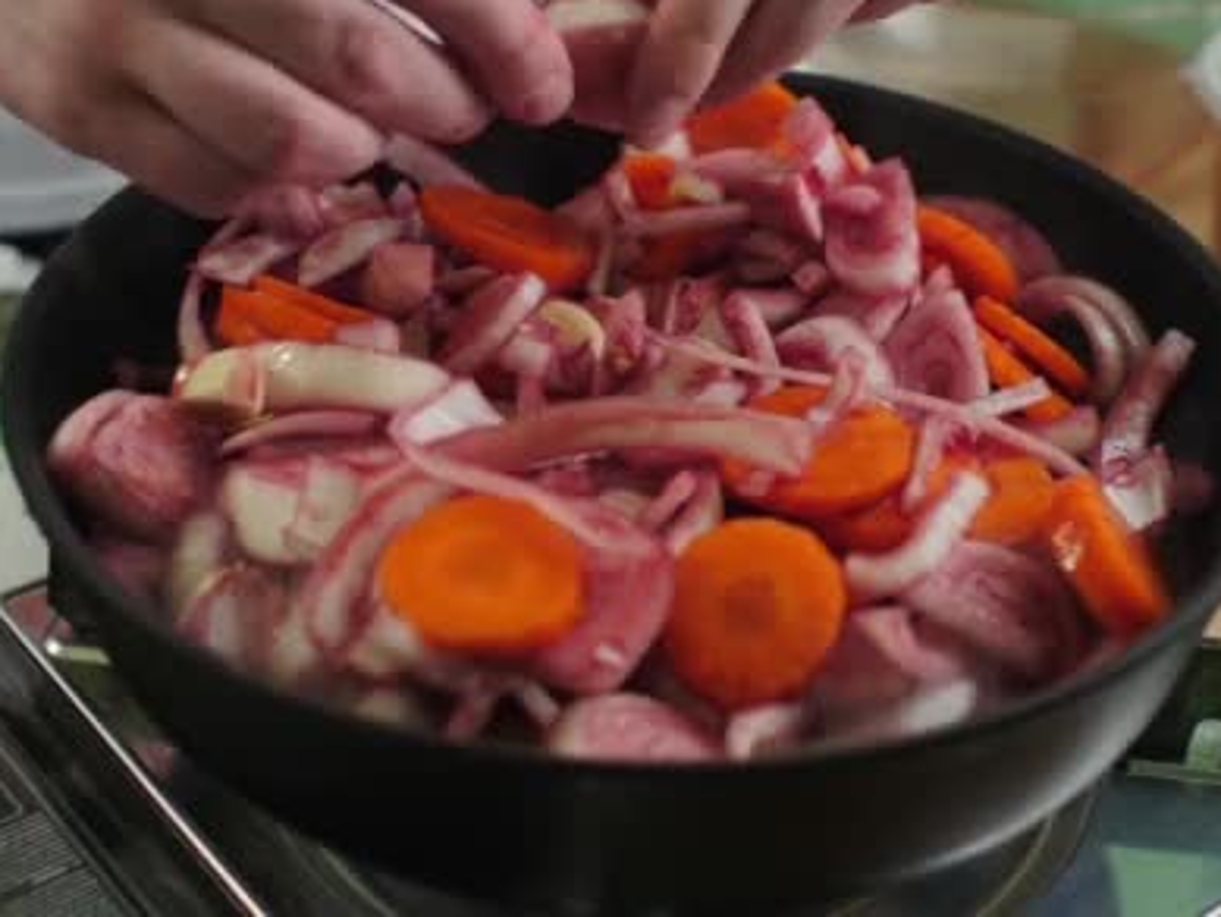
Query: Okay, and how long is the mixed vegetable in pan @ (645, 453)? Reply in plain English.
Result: My estimate is 23.1 cm.
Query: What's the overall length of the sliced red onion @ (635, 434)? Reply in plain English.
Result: Best guess, 7.2 cm.
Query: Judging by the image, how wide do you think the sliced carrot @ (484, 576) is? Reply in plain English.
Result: 3.8 cm or so.
